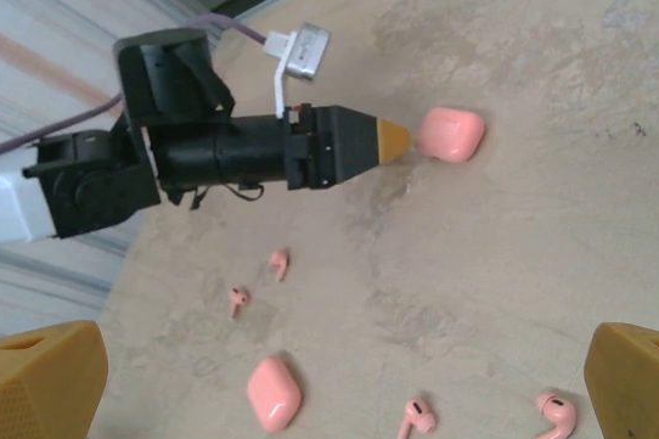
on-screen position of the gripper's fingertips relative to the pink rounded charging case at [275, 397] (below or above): above
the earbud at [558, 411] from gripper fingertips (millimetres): 225
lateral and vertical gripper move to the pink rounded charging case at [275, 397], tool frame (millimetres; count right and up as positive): (-58, -273)
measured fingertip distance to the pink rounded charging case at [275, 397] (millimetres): 343
